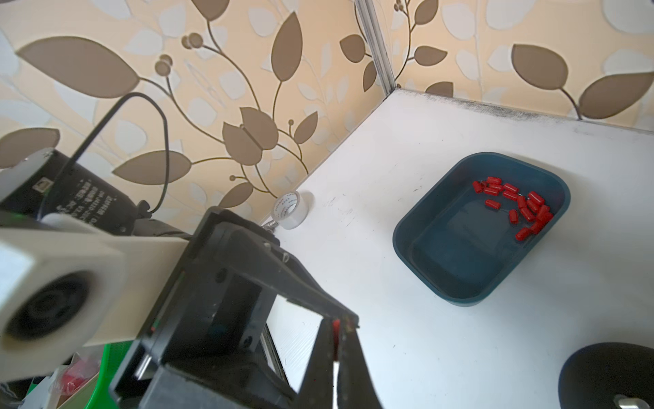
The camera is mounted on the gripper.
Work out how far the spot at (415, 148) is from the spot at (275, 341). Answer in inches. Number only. 20.7
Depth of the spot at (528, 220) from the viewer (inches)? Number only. 14.5
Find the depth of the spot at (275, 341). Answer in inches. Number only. 18.7
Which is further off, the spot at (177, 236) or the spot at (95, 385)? spot at (95, 385)
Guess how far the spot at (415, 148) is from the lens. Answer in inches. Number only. 22.9
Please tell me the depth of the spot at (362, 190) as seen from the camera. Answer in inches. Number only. 23.2
